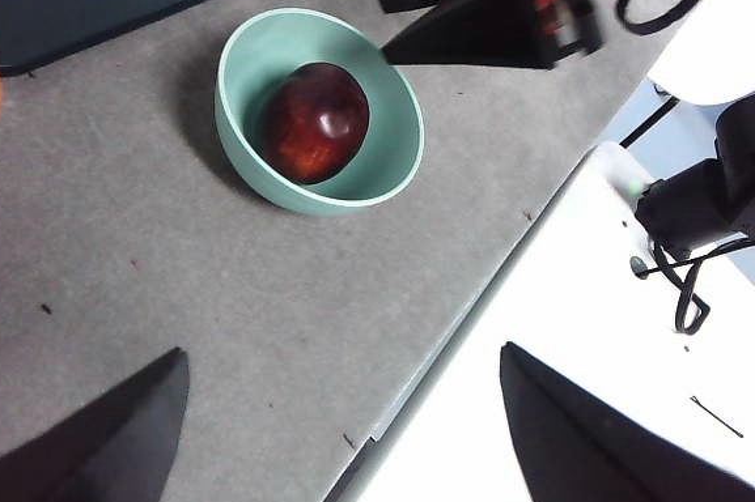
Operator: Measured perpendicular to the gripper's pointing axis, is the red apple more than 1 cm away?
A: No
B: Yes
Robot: B: Yes
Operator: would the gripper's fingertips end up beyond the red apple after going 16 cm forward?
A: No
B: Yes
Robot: A: No
